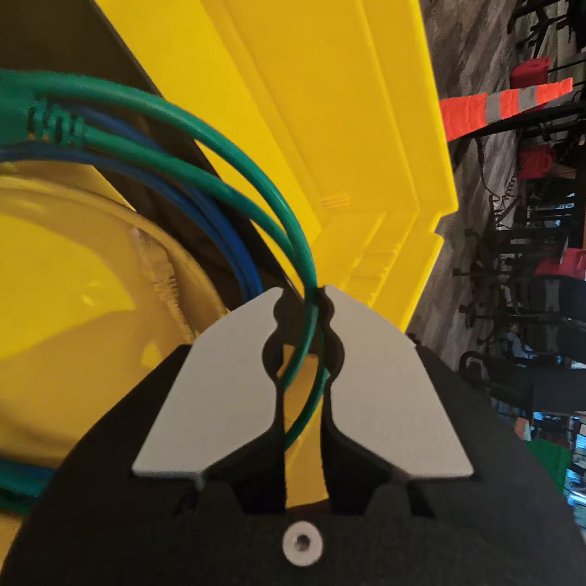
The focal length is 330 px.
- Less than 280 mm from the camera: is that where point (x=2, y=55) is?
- yes
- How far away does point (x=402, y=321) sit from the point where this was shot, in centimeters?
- 19.2 cm
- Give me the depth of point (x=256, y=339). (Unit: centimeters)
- 9.7 cm
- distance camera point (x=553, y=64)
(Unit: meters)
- 4.104 m
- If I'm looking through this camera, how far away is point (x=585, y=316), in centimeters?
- 221.6 cm
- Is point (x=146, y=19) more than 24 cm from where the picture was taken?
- no
